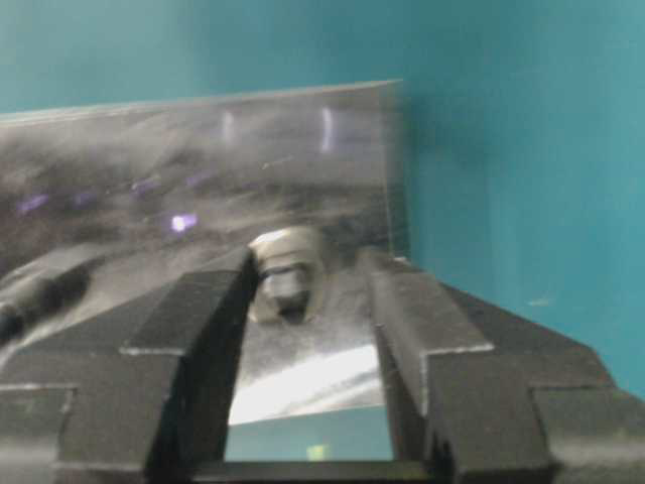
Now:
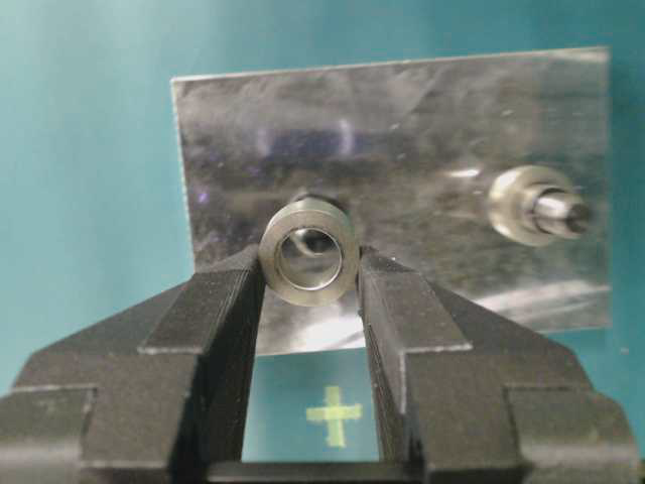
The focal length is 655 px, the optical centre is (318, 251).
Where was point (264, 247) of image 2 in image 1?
moved
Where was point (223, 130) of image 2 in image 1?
out of view
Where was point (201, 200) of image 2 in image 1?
out of view
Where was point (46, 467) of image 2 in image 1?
on the gripper
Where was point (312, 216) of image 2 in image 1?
moved
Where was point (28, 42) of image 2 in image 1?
out of view
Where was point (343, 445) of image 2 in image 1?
out of view
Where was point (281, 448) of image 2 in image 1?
out of view
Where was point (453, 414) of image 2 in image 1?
on the gripper
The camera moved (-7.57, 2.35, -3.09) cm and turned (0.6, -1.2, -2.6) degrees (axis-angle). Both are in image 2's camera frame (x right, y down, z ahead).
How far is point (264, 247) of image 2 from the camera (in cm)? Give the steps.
In image 1: it moved, so can't triangulate
Depth ~ 14.7 cm
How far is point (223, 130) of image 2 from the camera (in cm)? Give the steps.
In image 1: out of view, so can't triangulate
Depth ~ 22.2 cm
